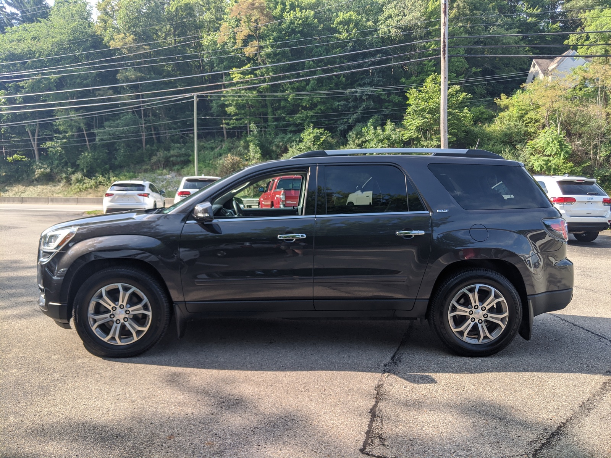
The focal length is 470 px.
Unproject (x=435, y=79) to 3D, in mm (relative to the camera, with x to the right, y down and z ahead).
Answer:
(11092, -12716, 39750)

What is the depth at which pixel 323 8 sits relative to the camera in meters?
52.7

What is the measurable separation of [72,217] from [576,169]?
89.6 ft

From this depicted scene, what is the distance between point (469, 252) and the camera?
430 cm

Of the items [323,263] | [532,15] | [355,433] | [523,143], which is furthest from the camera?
[532,15]

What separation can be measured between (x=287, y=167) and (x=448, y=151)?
165 cm

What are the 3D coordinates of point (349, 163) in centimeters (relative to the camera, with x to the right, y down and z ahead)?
(42, -62, 443)

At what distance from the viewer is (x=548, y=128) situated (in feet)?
96.2

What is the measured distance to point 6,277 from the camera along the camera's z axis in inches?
304

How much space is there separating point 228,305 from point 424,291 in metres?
1.81

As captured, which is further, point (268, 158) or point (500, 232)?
point (268, 158)

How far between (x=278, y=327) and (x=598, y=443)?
3.13 m

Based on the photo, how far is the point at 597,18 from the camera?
4369 cm

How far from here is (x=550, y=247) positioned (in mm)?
4445

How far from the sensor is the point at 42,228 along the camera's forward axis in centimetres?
1488

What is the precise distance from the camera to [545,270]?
442 cm

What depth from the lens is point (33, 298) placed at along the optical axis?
6.38 m

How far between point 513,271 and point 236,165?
41.6 meters

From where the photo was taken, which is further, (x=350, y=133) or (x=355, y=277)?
(x=350, y=133)

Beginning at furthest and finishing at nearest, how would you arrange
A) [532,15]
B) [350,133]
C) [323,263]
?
[532,15], [350,133], [323,263]

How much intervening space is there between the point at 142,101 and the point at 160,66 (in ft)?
20.4

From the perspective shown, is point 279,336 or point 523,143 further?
point 523,143

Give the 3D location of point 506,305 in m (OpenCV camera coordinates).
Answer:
(1.86, 0.71, 4.32)
